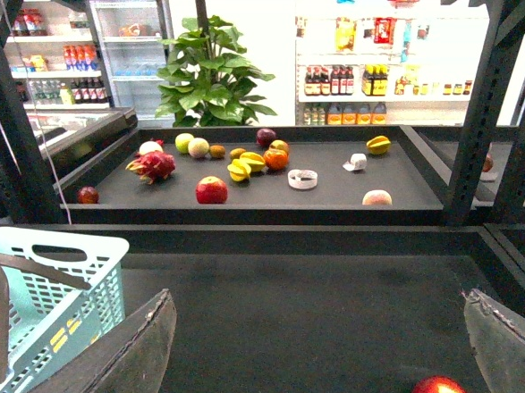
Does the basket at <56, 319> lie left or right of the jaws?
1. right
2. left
2.
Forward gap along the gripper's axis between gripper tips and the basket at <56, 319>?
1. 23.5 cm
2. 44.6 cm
1.
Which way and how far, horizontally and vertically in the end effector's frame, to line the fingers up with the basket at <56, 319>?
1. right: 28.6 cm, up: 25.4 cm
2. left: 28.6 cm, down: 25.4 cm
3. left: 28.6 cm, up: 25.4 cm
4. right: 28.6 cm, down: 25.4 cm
2.
